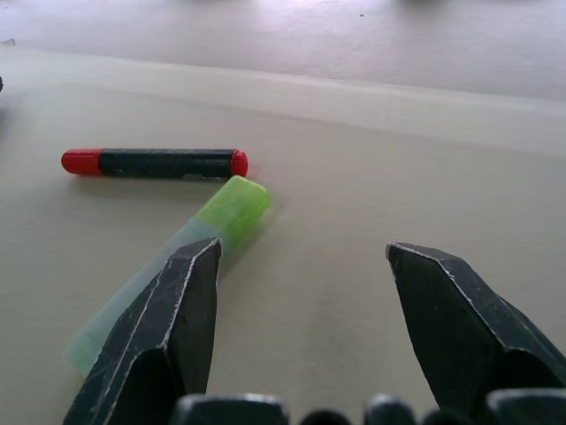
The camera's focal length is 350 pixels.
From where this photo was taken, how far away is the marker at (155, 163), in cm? ~17.9 cm
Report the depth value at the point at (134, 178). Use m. ~0.189 m
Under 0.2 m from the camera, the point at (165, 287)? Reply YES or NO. YES
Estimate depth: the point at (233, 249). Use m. ~0.146 m
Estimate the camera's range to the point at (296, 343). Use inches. ~4.3 in
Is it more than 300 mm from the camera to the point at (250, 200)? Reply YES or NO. NO
